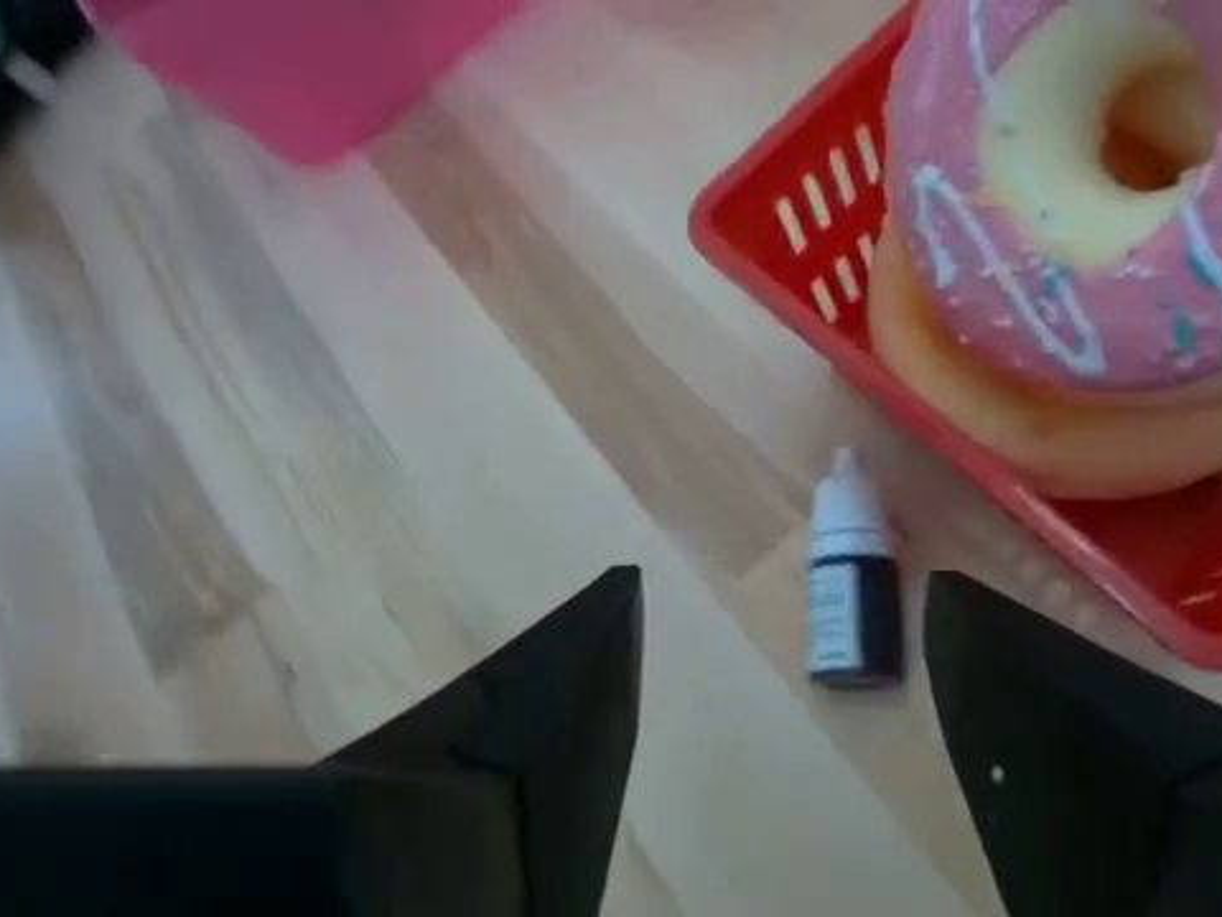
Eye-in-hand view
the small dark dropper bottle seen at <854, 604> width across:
18 mm.
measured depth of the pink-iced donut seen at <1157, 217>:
112 mm.
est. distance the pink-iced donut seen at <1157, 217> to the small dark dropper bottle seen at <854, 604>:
83 mm.
